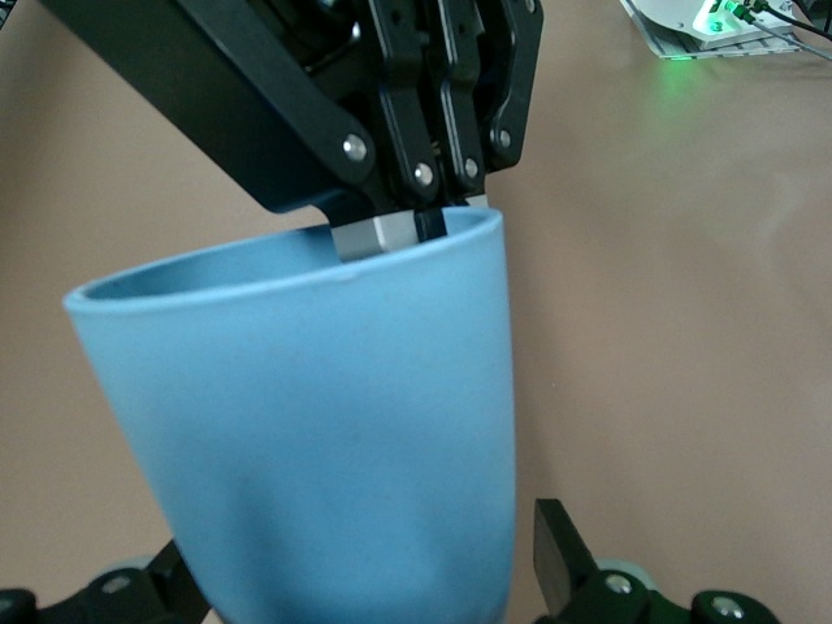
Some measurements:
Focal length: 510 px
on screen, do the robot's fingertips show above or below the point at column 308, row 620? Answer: above
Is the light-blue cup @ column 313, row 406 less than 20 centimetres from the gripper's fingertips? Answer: yes
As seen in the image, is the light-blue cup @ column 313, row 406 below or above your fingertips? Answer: above
